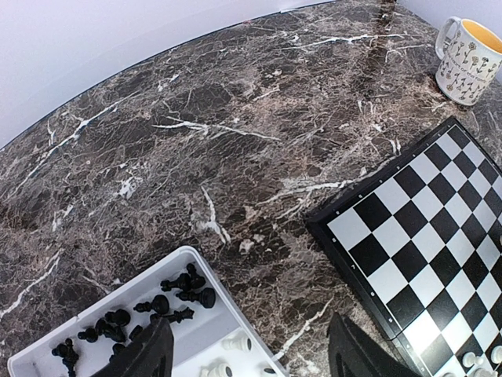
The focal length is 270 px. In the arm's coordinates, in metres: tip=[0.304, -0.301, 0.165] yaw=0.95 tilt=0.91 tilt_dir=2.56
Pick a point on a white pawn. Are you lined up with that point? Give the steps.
White pawn: at (241, 343)
Going straight down, the gripper lands at: (258, 326)
Gap right in the image ≈ -0.016 m
Gap up in the image ≈ -0.016 m
Image right, in the arm's axes = (cos(yaw), sin(yaw)) = (cos(0.95), sin(0.95)) = (0.582, 0.813)
Image up, in the arm's axes = (-sin(yaw), cos(yaw)) = (-0.813, 0.582)
Move = gap right × image right + gap up × image up = -0.016 × (0.582, 0.813) + (-0.016) × (-0.813, 0.582) = (0.004, -0.022) m
New position = tip + move = (0.304, -0.301) + (0.004, -0.022) = (0.308, -0.323) m
Distance to move = √(0.004² + (-0.022)²) = 0.022 m
Lined up (within 0.02 m)? 0.022 ≥ 0.02, so no
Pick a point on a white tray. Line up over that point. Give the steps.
White tray: at (199, 335)
Going straight down, the gripper lands at: (258, 326)
Gap right in the image ≈ -0.054 m
Gap up in the image ≈ -0.009 m
Image right, in the arm's axes = (cos(yaw), sin(yaw)) = (cos(0.95), sin(0.95)) = (0.582, 0.813)
Image up, in the arm's axes = (-sin(yaw), cos(yaw)) = (-0.813, 0.582)
Move = gap right × image right + gap up × image up = -0.054 × (0.582, 0.813) + (-0.009) × (-0.813, 0.582) = (-0.024, -0.049) m
New position = tip + move = (0.304, -0.301) + (-0.024, -0.049) = (0.280, -0.350) m
Distance to move = √((-0.024)² + (-0.049)²) = 0.055 m
Lined up already (within 0.02 m)? 0.055 ≥ 0.02, so no
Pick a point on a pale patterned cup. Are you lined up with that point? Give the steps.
Pale patterned cup: at (466, 80)
Going straight down, the gripper lands at: (258, 326)
Gap right in the image ≈ 0.325 m
Gap up in the image ≈ 0.278 m
Image right, in the arm's axes = (cos(yaw), sin(yaw)) = (cos(0.95), sin(0.95)) = (0.582, 0.813)
Image up, in the arm's axes = (-sin(yaw), cos(yaw)) = (-0.813, 0.582)
Move = gap right × image right + gap up × image up = 0.325 × (0.582, 0.813) + 0.278 × (-0.813, 0.582) = (-0.037, 0.426) m
New position = tip + move = (0.304, -0.301) + (-0.037, 0.426) = (0.267, 0.125) m
Distance to move = √((-0.037)² + 0.426²) = 0.428 m
Lined up (within 0.02 m)? 0.428 ≥ 0.02, so no
